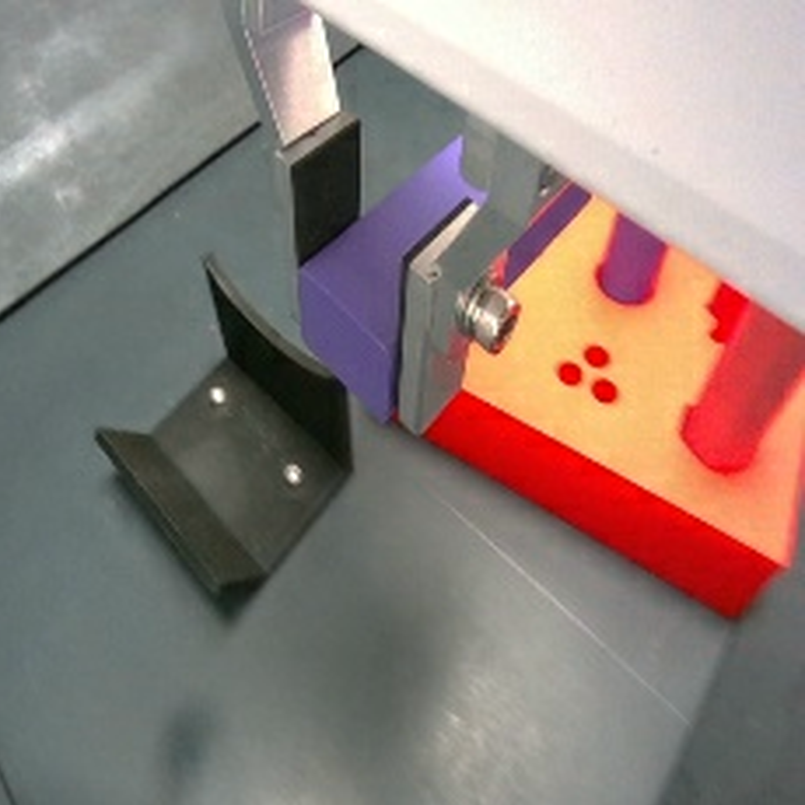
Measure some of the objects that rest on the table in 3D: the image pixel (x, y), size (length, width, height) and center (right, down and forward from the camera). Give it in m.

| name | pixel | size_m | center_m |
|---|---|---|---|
| black metal bracket | [246, 463] | [0.115, 0.106, 0.057] | [-0.107, 0.026, 0.322] |

